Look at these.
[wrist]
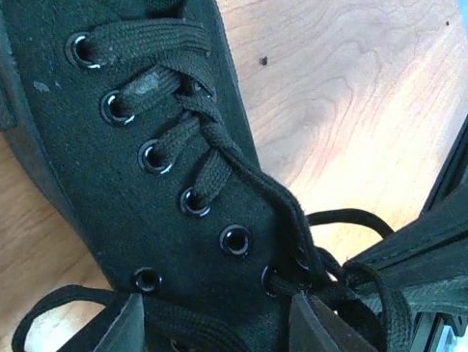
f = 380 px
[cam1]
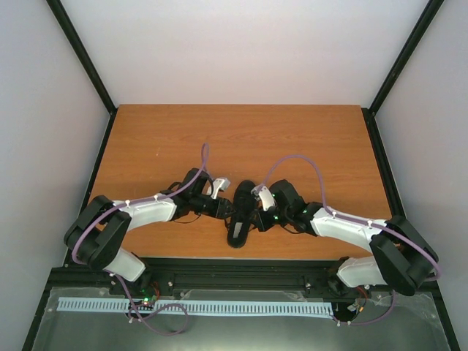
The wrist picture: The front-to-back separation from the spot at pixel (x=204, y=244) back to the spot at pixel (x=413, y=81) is 26.2 centimeters.
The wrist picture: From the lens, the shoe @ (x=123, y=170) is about 9.9 centimeters away.
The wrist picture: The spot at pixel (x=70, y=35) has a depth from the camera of 9.2 centimeters.
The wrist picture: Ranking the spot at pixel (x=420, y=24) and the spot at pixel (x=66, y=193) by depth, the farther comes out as the spot at pixel (x=420, y=24).
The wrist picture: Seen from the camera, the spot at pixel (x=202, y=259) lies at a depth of 10.5 centimeters.
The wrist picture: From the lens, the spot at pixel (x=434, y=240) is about 11.4 centimeters away.
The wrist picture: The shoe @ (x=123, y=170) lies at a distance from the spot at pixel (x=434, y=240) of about 9.2 centimeters.
